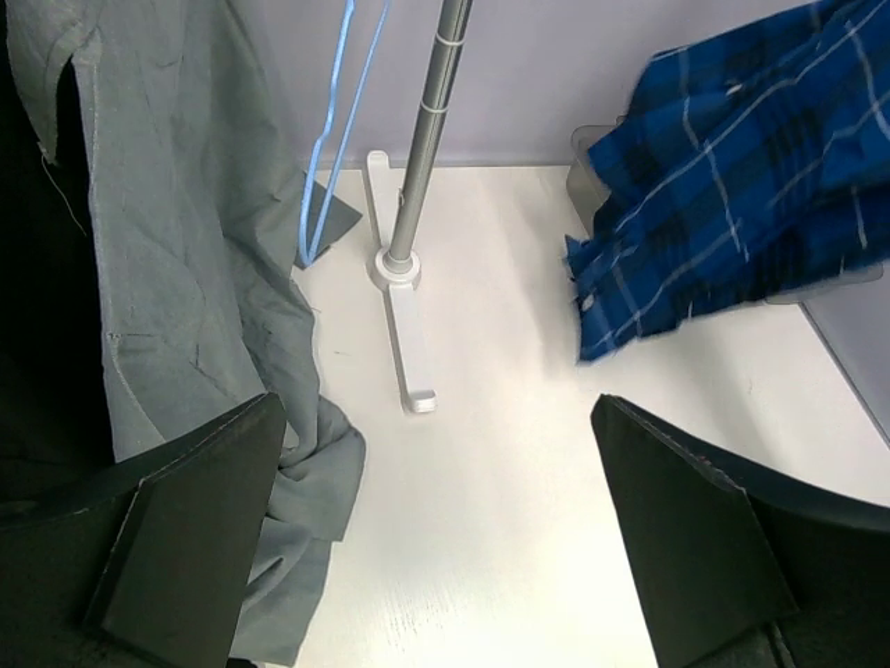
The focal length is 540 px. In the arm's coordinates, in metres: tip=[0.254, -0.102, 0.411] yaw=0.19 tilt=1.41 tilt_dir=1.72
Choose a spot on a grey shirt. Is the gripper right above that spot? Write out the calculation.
Grey shirt: pixel (181, 210)
Spot straight below the gripper: (334, 584)
Gap right in the image ~ -0.123 m
Gap up in the image ~ 0.159 m
Image right, in the arm's axes = (cos(yaw), sin(yaw)) = (cos(0.19), sin(0.19)) = (0.982, 0.189)
Image up, in the arm's axes = (-sin(yaw), cos(yaw)) = (-0.189, 0.982)
Move = gap right * image right + gap up * image up = -0.123 * (0.982, 0.189) + 0.159 * (-0.189, 0.982) = (-0.151, 0.133) m
Goal = tip + move = (0.254, -0.102) + (-0.151, 0.133) = (0.103, 0.031) m
Distance to move = sqrt((-0.151)**2 + 0.133**2) = 0.201 m
Lined up (within 0.02 m)? 0.201 >= 0.02, so no
